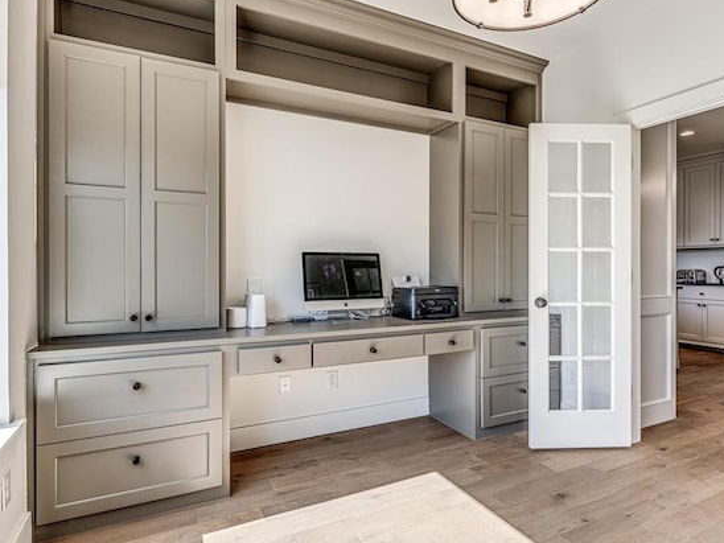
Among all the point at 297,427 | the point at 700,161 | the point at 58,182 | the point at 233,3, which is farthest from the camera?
the point at 700,161

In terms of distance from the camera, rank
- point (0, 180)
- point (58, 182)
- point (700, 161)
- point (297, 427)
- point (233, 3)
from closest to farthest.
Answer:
point (0, 180), point (58, 182), point (233, 3), point (297, 427), point (700, 161)

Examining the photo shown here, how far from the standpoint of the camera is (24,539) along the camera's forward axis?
70.8 inches

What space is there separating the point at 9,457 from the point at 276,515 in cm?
110

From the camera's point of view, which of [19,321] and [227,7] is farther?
[227,7]

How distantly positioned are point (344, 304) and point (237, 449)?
1167 millimetres

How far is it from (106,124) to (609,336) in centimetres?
319

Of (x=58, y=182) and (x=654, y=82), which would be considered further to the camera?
(x=654, y=82)

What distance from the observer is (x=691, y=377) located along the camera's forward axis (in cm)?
447

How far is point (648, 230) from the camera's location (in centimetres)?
325

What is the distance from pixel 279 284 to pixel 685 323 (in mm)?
6097

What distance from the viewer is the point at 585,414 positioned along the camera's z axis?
9.20ft

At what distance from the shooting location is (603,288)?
284cm

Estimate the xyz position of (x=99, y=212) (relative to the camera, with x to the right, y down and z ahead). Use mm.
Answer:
(-1282, -290, 2201)

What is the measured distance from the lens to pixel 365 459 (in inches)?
107

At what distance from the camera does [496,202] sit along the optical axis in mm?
3249

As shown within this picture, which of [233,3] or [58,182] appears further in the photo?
[233,3]

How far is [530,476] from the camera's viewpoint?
7.92 ft

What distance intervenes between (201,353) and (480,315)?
75.7 inches

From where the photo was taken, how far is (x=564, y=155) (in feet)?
9.37

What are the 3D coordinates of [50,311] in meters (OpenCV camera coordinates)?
(-1.45, 0.19, 2.10)

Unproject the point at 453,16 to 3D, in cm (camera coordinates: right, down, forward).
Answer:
(61, -167, 287)

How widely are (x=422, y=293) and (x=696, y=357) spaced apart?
4.70m
